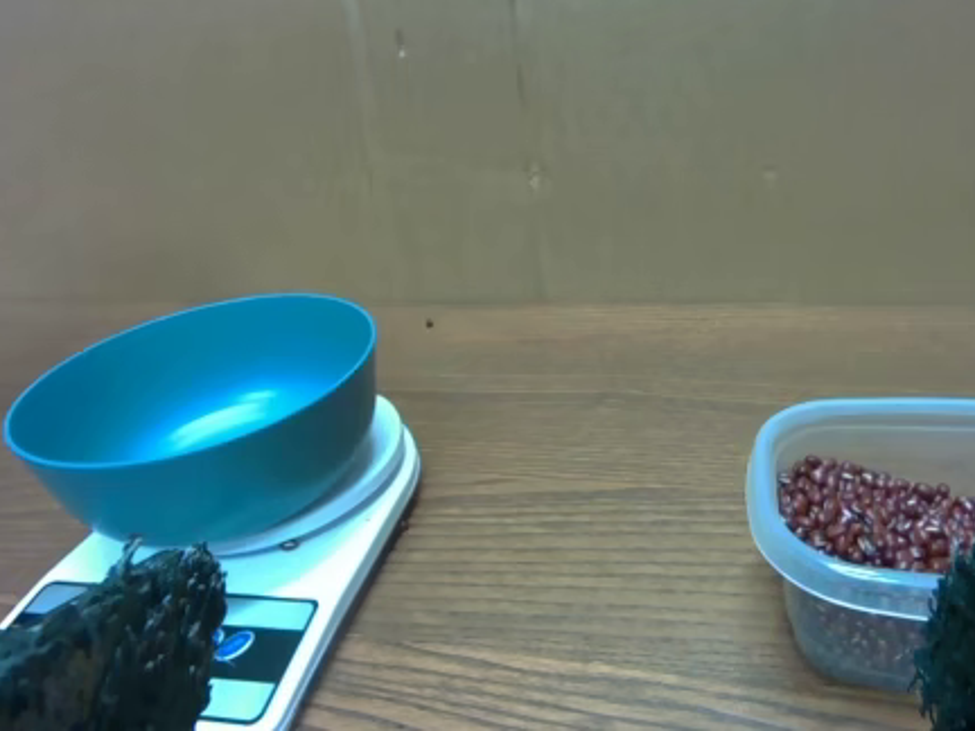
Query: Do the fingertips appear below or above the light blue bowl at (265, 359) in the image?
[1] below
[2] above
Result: 1
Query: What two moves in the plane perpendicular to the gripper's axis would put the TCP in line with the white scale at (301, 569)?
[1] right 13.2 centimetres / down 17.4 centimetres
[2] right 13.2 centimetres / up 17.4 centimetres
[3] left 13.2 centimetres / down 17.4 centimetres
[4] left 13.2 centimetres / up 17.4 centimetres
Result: 3
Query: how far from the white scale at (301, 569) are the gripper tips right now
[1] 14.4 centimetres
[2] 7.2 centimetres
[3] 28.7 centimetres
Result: 3
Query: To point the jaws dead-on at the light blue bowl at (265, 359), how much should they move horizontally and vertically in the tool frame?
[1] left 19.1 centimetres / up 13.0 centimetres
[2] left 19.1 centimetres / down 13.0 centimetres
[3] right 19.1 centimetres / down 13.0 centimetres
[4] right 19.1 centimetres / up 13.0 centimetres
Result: 2
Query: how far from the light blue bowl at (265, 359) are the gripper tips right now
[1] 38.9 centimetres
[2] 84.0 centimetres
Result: 1
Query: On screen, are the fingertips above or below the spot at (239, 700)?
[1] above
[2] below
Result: 1
